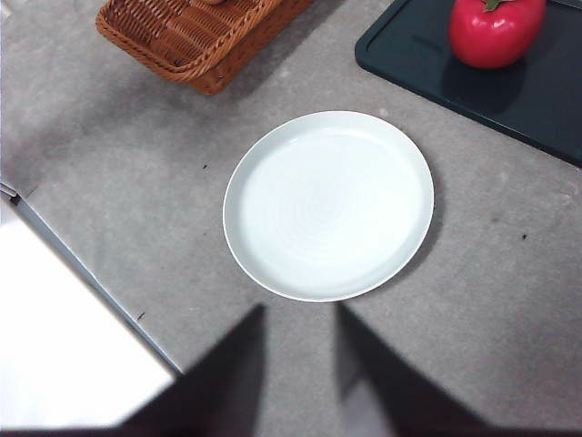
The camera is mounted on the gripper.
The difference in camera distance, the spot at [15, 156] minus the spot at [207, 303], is fourteen centimetres.
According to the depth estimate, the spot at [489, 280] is thirty-two centimetres from the camera.
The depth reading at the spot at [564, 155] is thirty-four centimetres.
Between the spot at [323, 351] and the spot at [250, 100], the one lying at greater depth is the spot at [250, 100].
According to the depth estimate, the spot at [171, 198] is forty-two centimetres from the camera.
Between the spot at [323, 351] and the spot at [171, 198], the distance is twenty-two centimetres.
